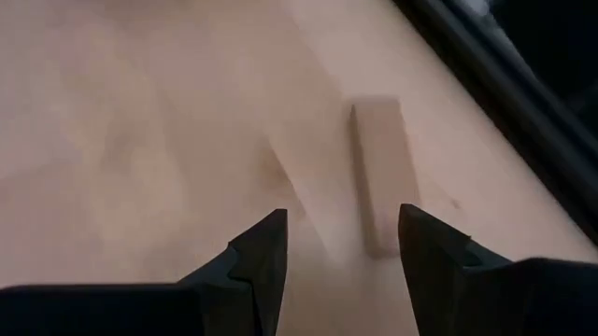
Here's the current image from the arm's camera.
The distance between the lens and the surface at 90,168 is 16 centimetres.
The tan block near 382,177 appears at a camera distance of 14 centimetres.
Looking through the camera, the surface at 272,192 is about 15 centimetres away.
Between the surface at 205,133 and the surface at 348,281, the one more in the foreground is the surface at 348,281.
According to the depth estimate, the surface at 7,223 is 15 centimetres from the camera.
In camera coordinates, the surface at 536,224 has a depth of 14 centimetres.
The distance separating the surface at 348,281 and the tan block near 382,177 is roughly 5 centimetres.
